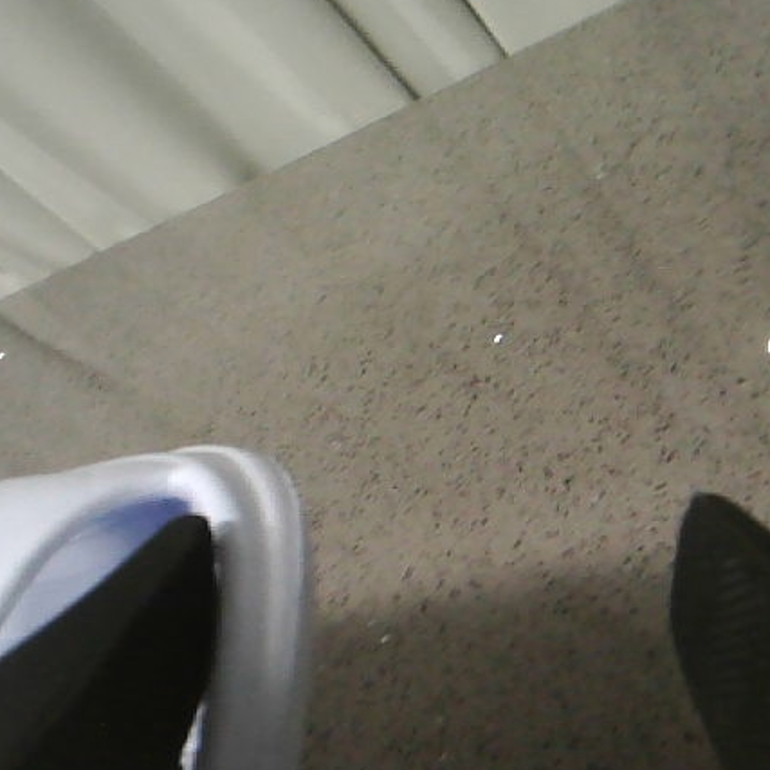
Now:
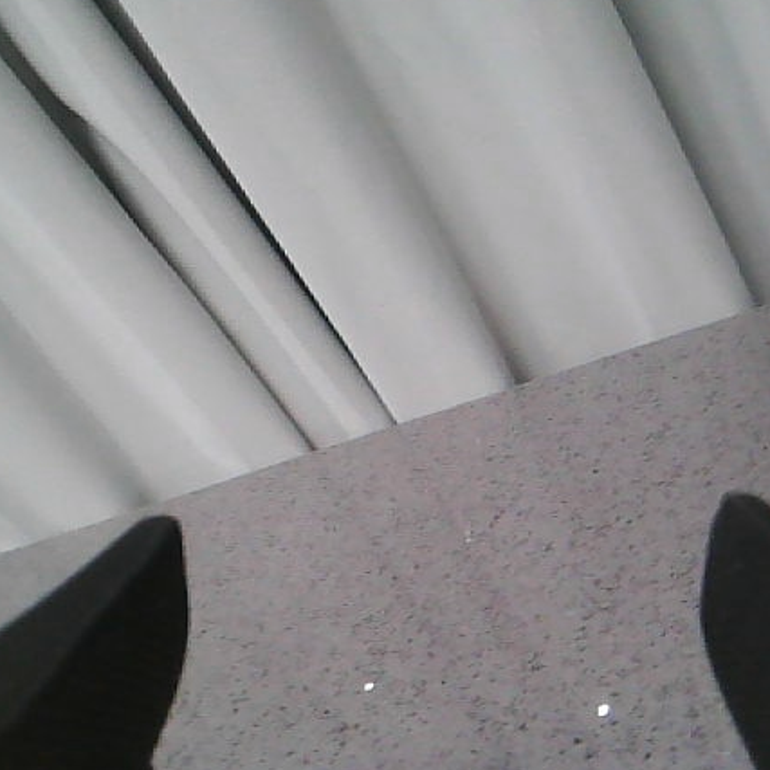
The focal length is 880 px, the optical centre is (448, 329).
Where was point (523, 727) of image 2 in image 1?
[674, 369]
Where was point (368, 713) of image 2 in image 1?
[500, 365]
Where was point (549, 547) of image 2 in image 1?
[699, 171]
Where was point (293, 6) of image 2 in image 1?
out of view
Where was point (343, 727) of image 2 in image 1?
[474, 380]
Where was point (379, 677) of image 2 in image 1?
[508, 328]
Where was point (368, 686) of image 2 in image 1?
[497, 338]
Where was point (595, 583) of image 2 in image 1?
[760, 205]
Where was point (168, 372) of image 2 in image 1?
[242, 23]
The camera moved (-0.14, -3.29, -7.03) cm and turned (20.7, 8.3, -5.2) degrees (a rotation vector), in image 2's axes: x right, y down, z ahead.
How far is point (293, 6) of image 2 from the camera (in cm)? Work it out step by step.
Same point in image 1: out of view, so can't triangulate
Depth: about 51.8 cm
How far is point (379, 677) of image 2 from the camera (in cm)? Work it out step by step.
Same point in image 1: (508, 328)
Lens distortion: small
With the camera's turn undone = (508, 328) rotated by (-20.7, -8.3, 5.2) degrees = (363, 661)
Disparity in x = 363 - 379 = -16 px
Pixels from centre = 363 - 448 = -85 px
Depth = (focal length * move right - pixels from centre * move ahead) / disparity = (880 * (-0.14) - (-85) * (-7.03)) / (-16) = (-123.2 - 597.55) / (-16) = -720.75 / (-16) = 45.0 cm
